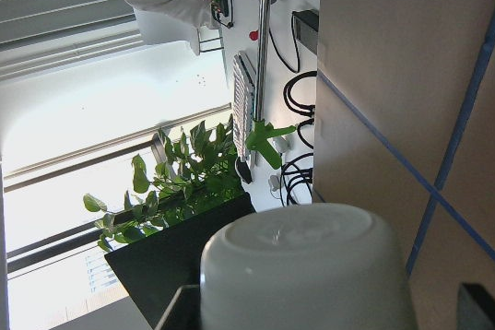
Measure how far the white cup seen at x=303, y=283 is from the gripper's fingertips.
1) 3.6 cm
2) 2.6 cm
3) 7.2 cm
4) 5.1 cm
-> 4
